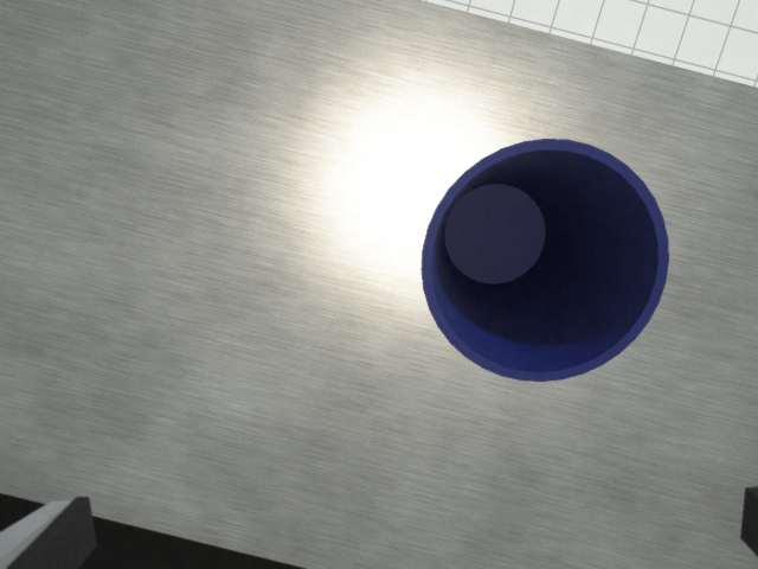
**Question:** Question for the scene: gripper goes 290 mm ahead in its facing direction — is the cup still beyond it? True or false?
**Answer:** False

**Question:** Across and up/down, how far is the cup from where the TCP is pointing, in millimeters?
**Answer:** Right: 60 mm / up: 14 mm

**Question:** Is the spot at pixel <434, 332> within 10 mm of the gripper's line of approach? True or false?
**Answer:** False

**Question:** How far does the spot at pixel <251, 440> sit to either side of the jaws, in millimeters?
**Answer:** Left: 73 mm

